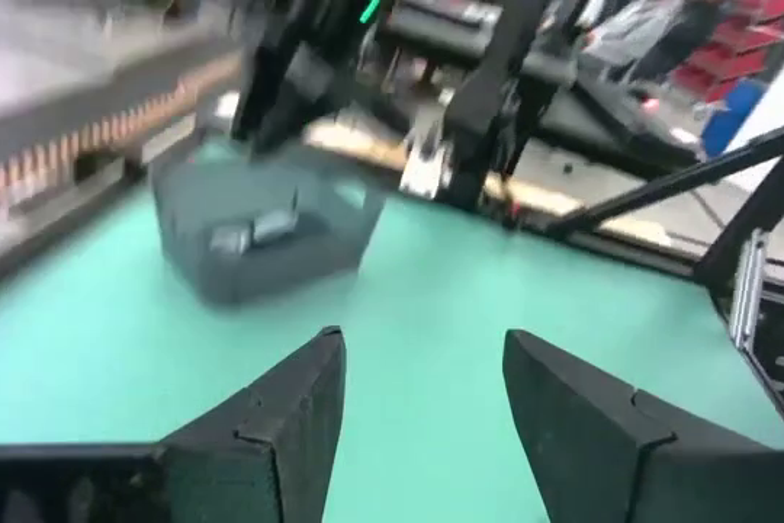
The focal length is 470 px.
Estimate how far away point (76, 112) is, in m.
2.311
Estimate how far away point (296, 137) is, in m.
0.353
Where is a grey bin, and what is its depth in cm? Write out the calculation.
Position in the image: (269, 220)
Edges: (162, 238), (363, 186)
Span in the image = sqrt((363 - 162)**2 + (238 - 186)**2) = 208 px
Actual span ~ 20.6 cm
Depth = focal length * actual span / span in the image = 470 * 20.6 / 208 = 46.5 cm
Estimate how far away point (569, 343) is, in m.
0.482
